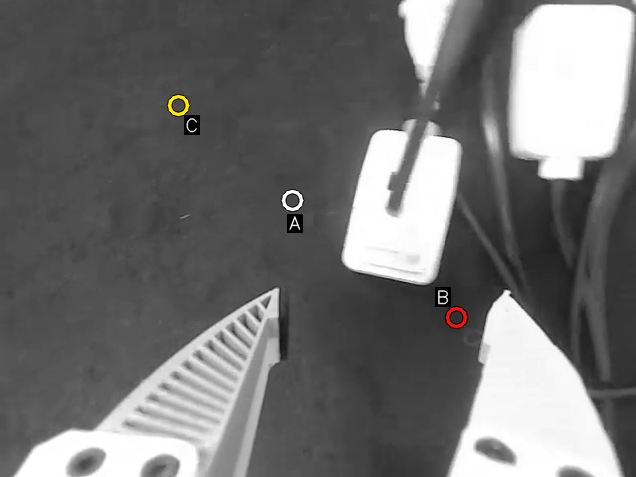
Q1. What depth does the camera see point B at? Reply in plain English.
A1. I'd estimate 161 millimetres.

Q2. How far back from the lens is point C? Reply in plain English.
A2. Depth: 175 millimetres.

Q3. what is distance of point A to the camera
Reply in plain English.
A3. Somewhere near 169 millimetres.

